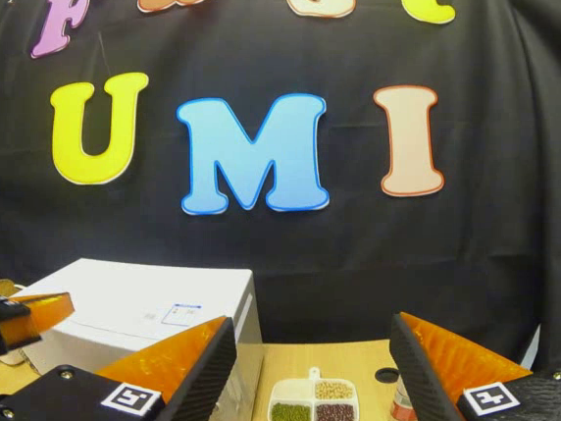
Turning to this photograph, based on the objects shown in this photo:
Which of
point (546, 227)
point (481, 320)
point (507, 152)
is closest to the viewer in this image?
point (546, 227)

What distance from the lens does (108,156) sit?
2.200 ft

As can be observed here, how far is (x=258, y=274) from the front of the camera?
69.4 centimetres

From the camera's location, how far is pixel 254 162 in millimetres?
664

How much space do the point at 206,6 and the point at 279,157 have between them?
1.611ft

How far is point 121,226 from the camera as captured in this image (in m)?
0.695

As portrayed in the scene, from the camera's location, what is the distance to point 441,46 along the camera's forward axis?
0.615 meters

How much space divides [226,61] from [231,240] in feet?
1.520

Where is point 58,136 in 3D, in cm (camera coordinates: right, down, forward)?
(-60.5, -20.5, 66.4)

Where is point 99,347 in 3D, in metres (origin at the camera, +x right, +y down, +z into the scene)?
(-0.229, 0.195, 0.307)

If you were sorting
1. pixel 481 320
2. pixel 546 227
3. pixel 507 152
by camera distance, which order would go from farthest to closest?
pixel 481 320 > pixel 507 152 > pixel 546 227

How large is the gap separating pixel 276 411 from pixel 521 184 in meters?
0.780

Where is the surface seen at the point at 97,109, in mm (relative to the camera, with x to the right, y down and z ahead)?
(-471, -275, 656)

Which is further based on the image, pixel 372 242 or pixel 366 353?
pixel 372 242

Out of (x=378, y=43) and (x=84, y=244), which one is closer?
(x=378, y=43)

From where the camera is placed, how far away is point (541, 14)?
0.433 m

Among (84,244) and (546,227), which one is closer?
(546,227)

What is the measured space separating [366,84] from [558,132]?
0.490 m

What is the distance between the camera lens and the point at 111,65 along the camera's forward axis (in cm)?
63.9

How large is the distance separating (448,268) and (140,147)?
0.803 metres

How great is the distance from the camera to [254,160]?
0.664 meters

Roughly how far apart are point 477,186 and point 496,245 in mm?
178

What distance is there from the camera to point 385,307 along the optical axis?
69.2 cm
